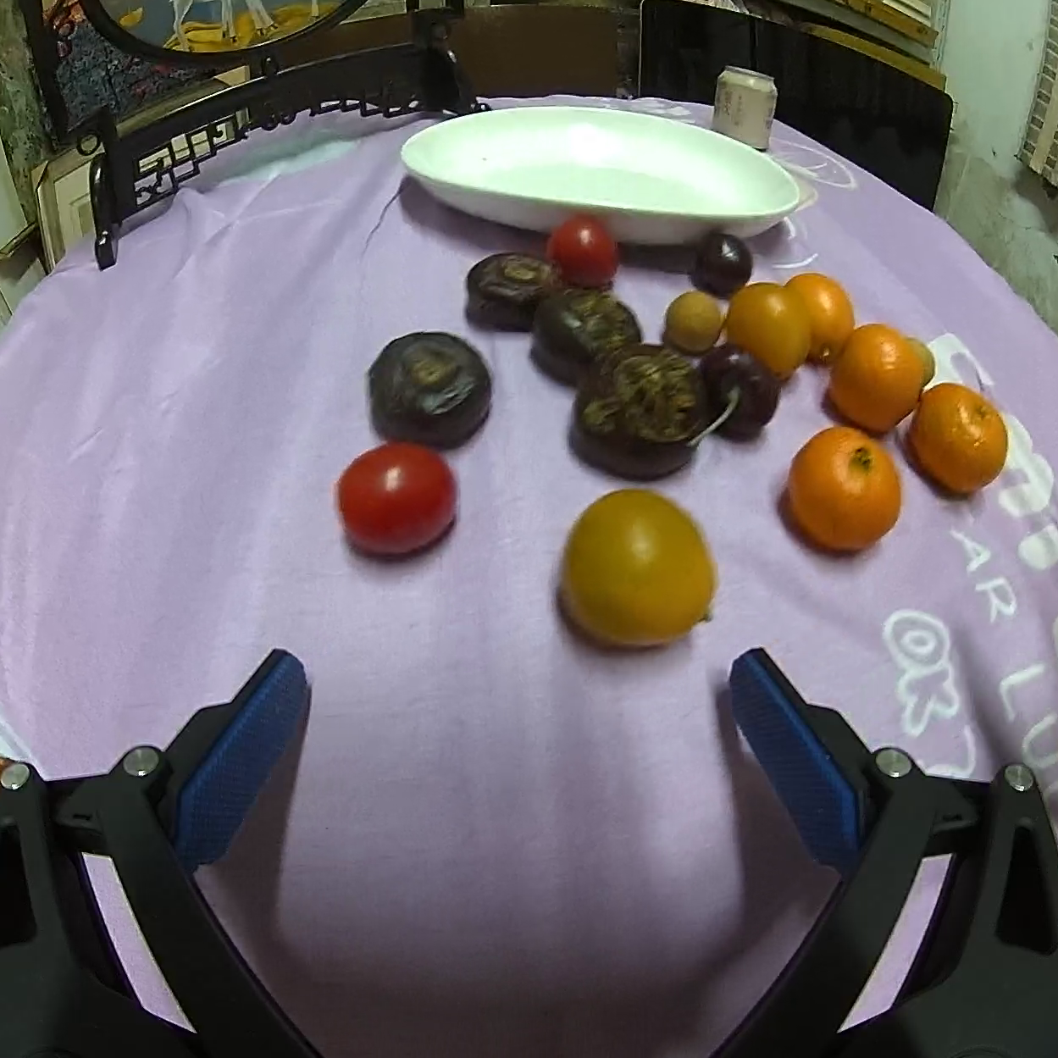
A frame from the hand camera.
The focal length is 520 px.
(1) Teleop here, how wide is the yellow fruit at [639, 568] so I can set the jaws?
Solution: approximately 3.6 cm
(2) Order the fruits at [634, 390] and the empty white dish at [601, 174] by distance to the camera: which is closest?
Solution: the fruits
(3) How far is it from the yellow fruit at [639, 568] over to the empty white dish at [601, 174]?
Solution: approximately 31.6 cm
